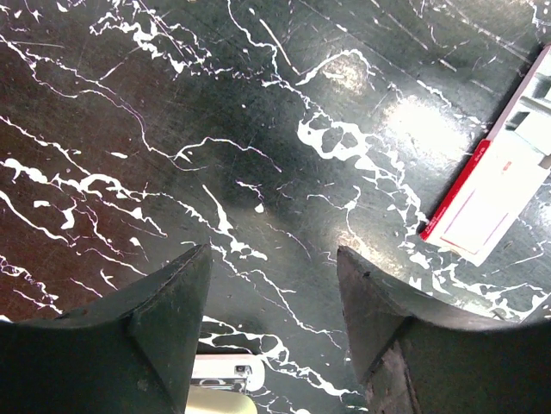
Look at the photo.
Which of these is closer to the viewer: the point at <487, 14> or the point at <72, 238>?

The point at <487, 14> is in front.

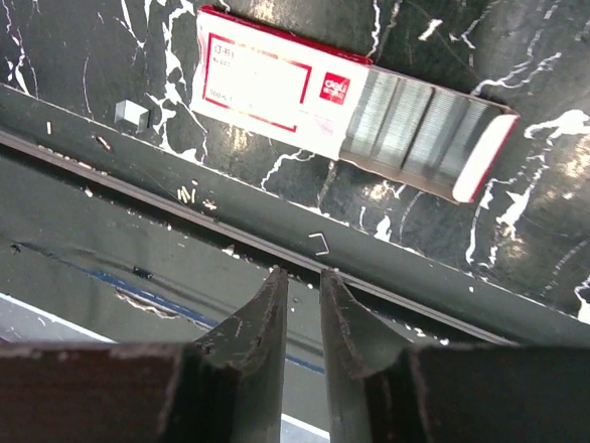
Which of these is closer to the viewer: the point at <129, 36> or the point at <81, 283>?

The point at <129, 36> is in front.

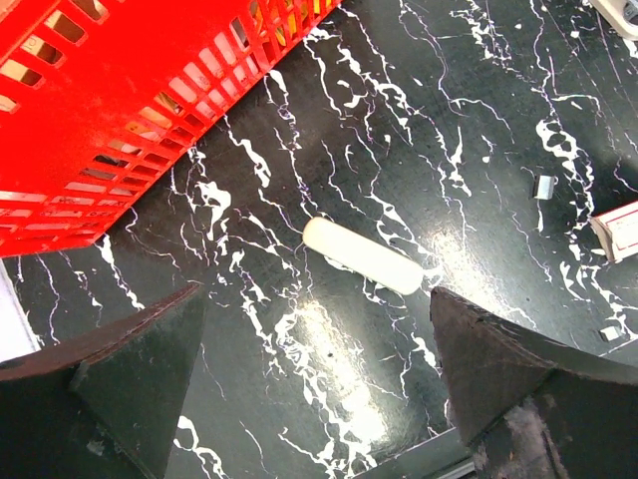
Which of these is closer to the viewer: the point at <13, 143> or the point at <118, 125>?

The point at <13, 143> is in front.

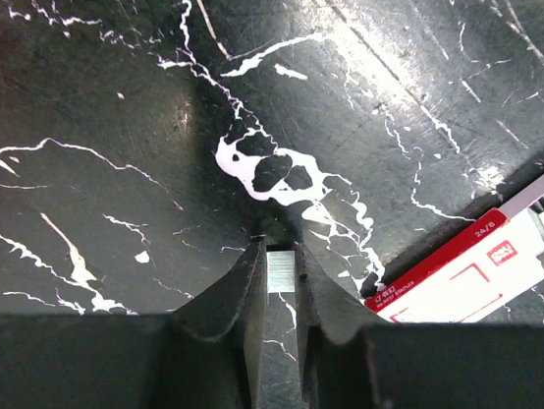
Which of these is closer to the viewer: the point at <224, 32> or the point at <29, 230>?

The point at <224, 32> is in front.

